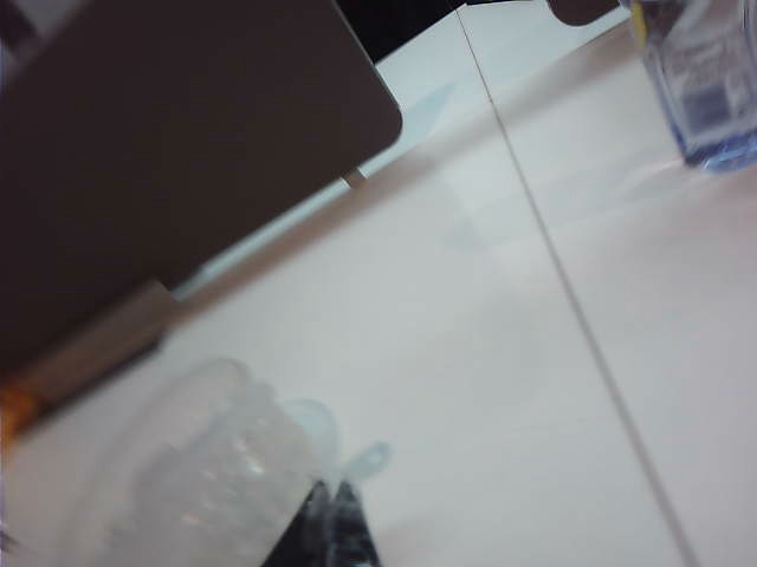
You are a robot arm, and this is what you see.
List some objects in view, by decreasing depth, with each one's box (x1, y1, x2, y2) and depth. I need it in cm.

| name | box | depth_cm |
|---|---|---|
| dark gray monitor | [0, 0, 401, 372] | 68.1 |
| clear plastic bottle | [629, 0, 757, 170] | 29.8 |

